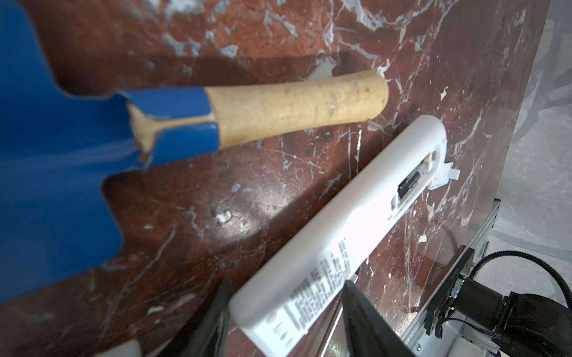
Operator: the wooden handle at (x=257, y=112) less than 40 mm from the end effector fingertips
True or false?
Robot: False.
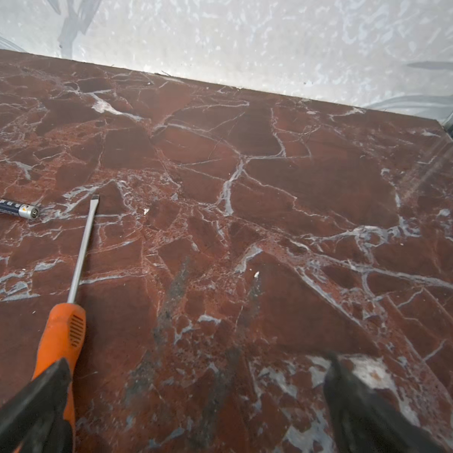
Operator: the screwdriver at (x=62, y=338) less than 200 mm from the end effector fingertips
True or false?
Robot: True.
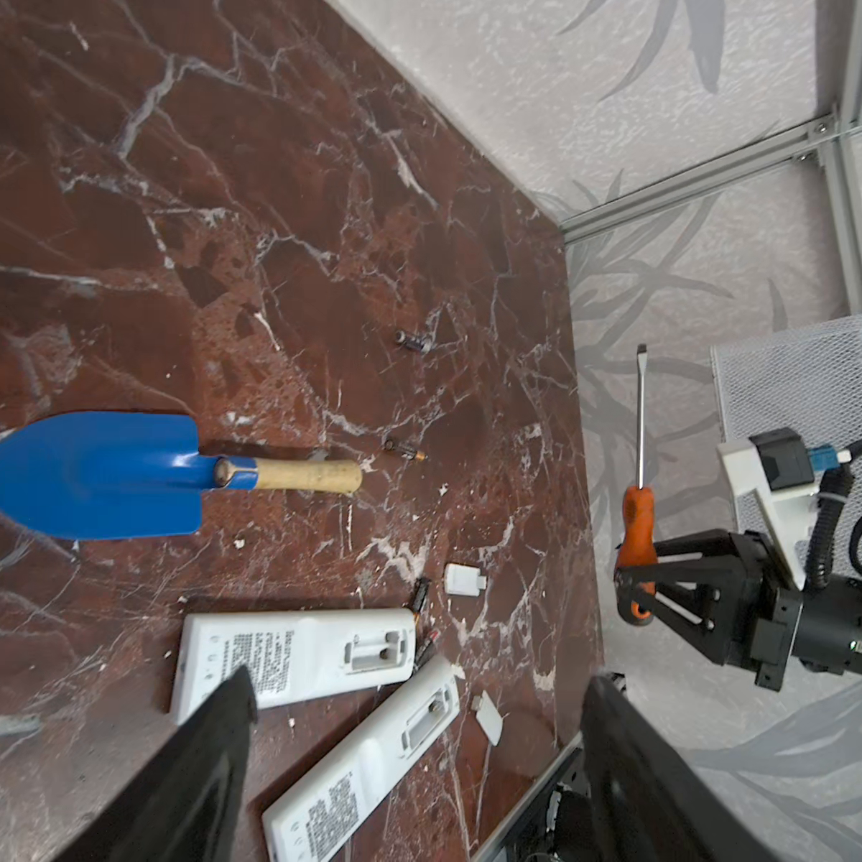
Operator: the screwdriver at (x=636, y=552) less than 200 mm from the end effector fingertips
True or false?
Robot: False.
